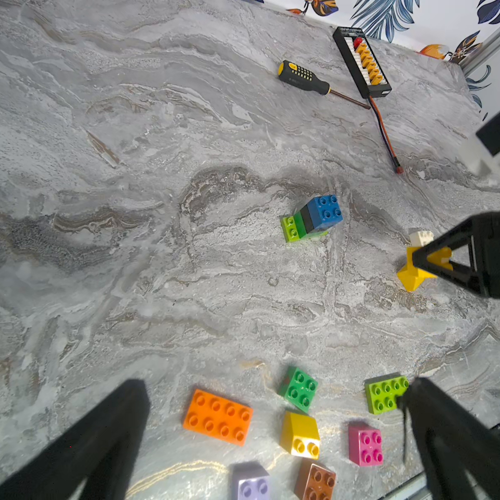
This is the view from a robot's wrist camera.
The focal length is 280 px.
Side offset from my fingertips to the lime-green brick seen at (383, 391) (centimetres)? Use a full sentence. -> The lateral move that lines the hand up with the lime-green brick seen at (383, 391) is 13.2 cm right.
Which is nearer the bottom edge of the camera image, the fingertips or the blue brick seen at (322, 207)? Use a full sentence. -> The fingertips are closer to the bottom edge than the blue brick seen at (322, 207).
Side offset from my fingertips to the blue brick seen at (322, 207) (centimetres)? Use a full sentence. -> The lateral move that lines the hand up with the blue brick seen at (322, 207) is 5.3 cm right.
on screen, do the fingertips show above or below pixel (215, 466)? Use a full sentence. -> The fingertips appear above pixel (215, 466) in the camera image.
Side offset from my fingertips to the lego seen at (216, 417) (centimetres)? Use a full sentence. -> The lateral move that lines the hand up with the lego seen at (216, 417) is 6.1 cm left.
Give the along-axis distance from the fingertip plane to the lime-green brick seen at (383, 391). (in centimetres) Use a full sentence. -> Counting only the direction the gripper points, the lime-green brick seen at (383, 391) is ahead of the jaw tips by 17.0 cm.
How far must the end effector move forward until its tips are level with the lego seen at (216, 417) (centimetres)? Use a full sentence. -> Looking down the gripper's axis, the fingertips are behind the lego seen at (216, 417) by 10.7 cm.
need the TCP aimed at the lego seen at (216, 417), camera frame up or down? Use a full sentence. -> In the gripper's camera frame, the direction toward the lego seen at (216, 417) is down.
